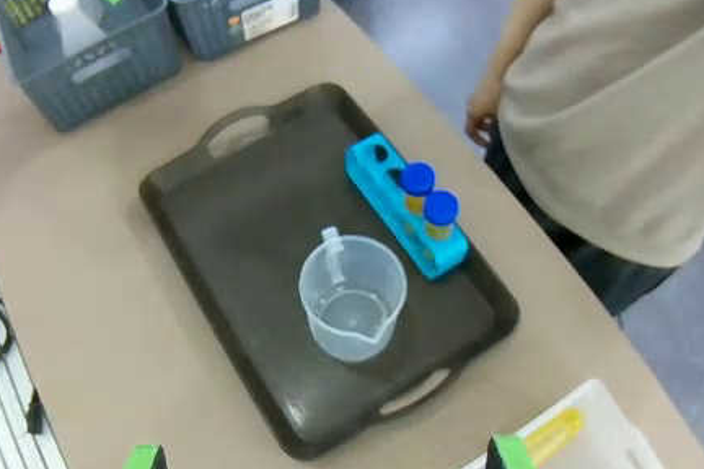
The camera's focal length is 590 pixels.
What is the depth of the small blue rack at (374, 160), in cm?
65.4
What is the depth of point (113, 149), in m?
0.741
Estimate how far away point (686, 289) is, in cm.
155.0
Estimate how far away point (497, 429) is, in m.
0.581
